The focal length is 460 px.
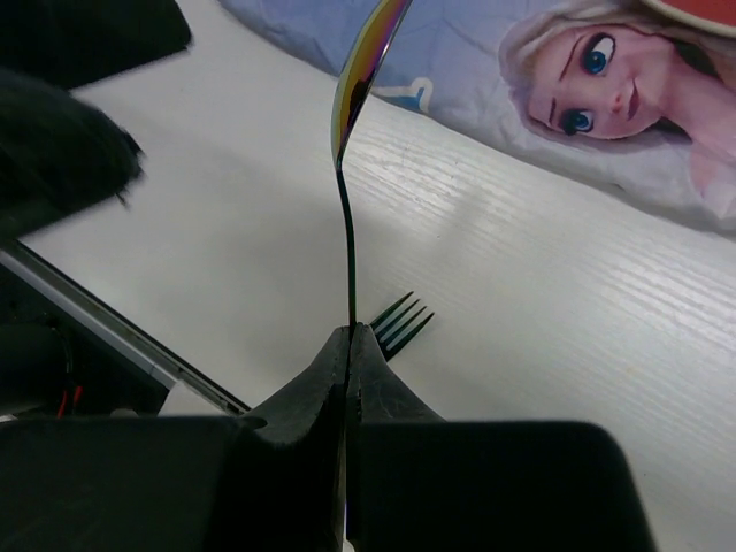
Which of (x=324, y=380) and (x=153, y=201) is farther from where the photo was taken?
(x=153, y=201)

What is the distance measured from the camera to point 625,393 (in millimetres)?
231

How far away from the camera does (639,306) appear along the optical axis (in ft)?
0.755

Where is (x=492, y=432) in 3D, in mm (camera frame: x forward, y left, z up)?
(33, -9, -11)

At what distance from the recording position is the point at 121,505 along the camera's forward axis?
0.030 m

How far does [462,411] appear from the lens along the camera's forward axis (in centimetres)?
25.4

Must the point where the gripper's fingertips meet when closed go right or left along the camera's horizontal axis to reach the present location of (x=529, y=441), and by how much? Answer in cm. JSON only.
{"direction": "right", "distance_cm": 1.7}

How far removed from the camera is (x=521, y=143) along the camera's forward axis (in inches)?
9.36

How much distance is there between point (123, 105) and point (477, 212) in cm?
26.4

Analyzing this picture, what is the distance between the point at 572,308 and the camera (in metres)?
0.239

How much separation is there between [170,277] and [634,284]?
0.283 meters

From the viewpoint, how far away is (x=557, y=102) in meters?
0.232

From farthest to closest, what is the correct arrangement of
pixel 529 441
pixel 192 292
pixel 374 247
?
1. pixel 192 292
2. pixel 374 247
3. pixel 529 441

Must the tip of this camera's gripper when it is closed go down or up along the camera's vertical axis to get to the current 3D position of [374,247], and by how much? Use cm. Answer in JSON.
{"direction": "up", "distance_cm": 3.8}

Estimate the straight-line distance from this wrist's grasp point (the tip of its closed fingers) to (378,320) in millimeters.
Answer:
118

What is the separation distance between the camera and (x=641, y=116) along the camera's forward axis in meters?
0.220

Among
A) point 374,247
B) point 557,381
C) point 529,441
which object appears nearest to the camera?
point 529,441

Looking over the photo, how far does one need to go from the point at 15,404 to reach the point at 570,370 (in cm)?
33.4

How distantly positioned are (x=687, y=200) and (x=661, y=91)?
0.056 meters

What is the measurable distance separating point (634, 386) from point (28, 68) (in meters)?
0.275

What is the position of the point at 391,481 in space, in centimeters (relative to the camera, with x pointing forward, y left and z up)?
(3.1, -0.1, -1.4)

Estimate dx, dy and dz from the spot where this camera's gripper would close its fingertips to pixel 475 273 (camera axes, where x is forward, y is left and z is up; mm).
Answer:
(105, -64, 23)

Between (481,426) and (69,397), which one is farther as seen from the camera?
(69,397)

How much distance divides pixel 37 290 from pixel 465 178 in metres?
0.323

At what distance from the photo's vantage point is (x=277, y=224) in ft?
0.948

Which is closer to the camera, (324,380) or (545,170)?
(324,380)

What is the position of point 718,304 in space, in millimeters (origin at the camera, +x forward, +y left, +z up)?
(220, -171, -12)
